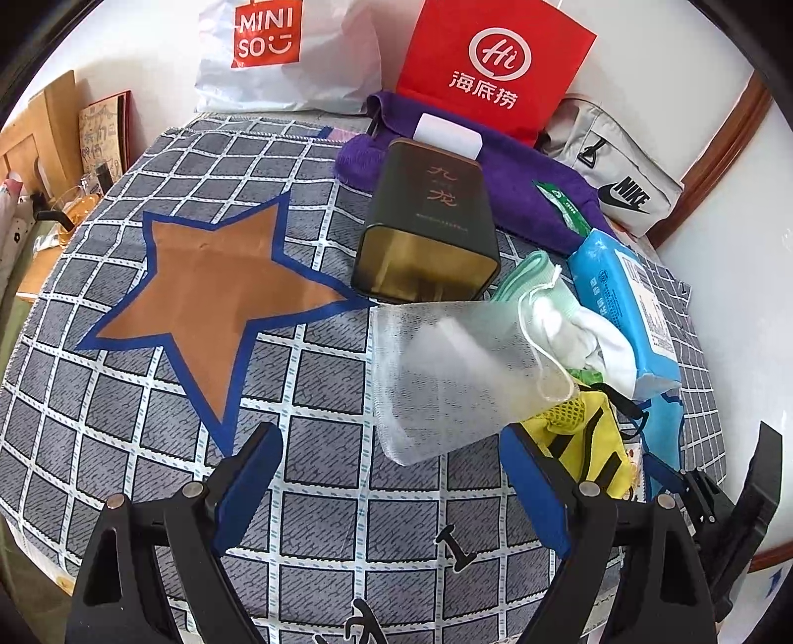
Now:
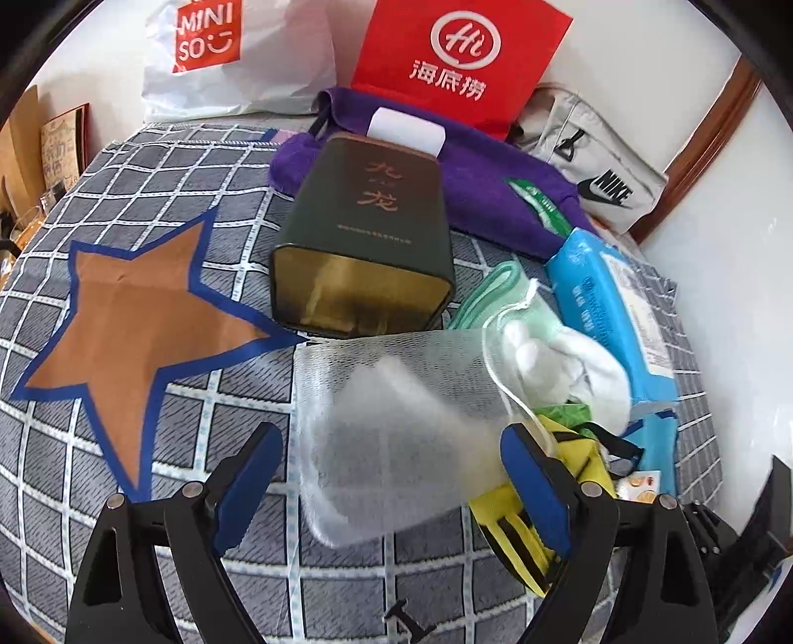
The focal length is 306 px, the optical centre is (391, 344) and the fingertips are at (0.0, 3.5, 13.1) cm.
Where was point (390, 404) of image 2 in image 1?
[448, 355]
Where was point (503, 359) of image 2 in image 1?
[534, 326]
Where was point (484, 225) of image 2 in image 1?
[516, 222]
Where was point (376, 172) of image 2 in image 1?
[436, 174]
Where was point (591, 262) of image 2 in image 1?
[606, 258]
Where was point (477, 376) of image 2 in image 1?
[515, 337]
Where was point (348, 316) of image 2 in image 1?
[411, 286]
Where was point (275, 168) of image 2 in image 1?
[341, 163]
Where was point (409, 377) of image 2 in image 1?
[463, 335]
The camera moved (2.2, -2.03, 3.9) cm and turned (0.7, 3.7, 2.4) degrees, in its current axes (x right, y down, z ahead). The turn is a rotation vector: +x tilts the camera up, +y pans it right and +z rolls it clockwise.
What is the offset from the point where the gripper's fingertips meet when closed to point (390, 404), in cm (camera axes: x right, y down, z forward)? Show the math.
Same point in image 1: (448, 355)
Lens distortion: small
Without the rotation = (448, 355) rotated by (-0.7, -3.7, -2.4) degrees = (428, 357)
Shift in y = 357 - 404 = -47 px
Pixels from centre = 357 - 344 = 13 px
Depth = (focal length · move down - pixels from centre · move ahead) / shift = (306 · (-2.03) - 13 · 3.9) / (-47) = (-621.18 - 50.7) / (-47) = -671.88 / (-47) = 14.3 cm
Right of the camera = (x - centre x) · depth / focal length = (390 - 391) · 14.3 / 306 = 0.0 cm
Down from the camera = (y - centre y) · depth / focal length = (404 - 344) · 14.3 / 306 = 2.8 cm
From the fingertips = (right, down, depth) - fingertips = (0.0, 2.8, 14.3) - (0.0, 3.5, 13.1) = (0.0, -0.7, 1.2) cm
Between the fingers? maybe
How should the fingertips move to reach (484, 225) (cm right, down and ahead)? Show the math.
Same point in image 1: (516, 222)
Lens distortion: too large to triangulate
Estimated depth ≈ 23.0 cm
Right of the camera ≈ 7.7 cm
Down from the camera ≈ -9.8 cm
From the fingertips = (right, down, depth) - fingertips = (7.7, -9.8, 23.0) - (0.0, 3.5, 13.1) = (7.7, -13.3, 9.9) cm
Between the fingers? no
